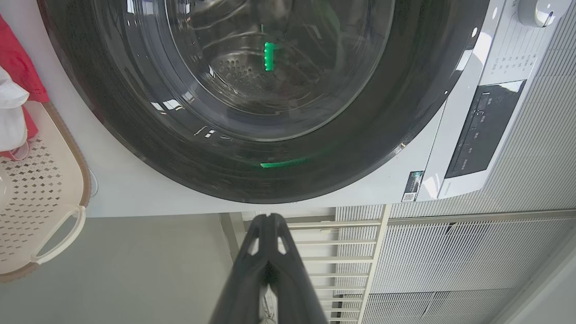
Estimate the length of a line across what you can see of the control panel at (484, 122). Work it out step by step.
Physical size ≈ 18.3 cm
Edge pixels: (462, 175), (502, 83)
Size in pixels = √((502 − 462)² + (175 − 83)²) = 100 px
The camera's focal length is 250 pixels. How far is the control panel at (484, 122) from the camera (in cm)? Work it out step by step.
Distance = focal length × physical size ÷ size in pixels = 250 × 18.3 ÷ 100 = 45.8 cm
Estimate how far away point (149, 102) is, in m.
0.382
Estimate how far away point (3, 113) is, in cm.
29.5
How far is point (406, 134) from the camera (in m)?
0.353
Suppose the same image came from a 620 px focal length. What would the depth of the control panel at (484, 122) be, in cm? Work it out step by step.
Distance = focal length × physical size ÷ size in pixels = 620 × 18.3 ÷ 100 = 113.5 cm
